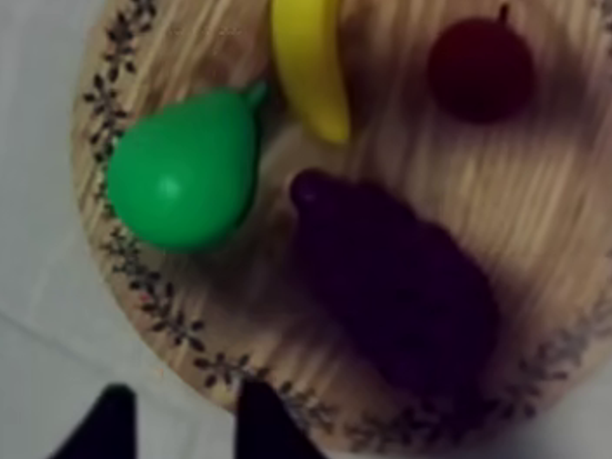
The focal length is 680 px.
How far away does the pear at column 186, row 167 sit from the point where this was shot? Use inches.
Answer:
Approx. 11.5 in.
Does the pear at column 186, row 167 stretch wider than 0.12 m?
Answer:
No.
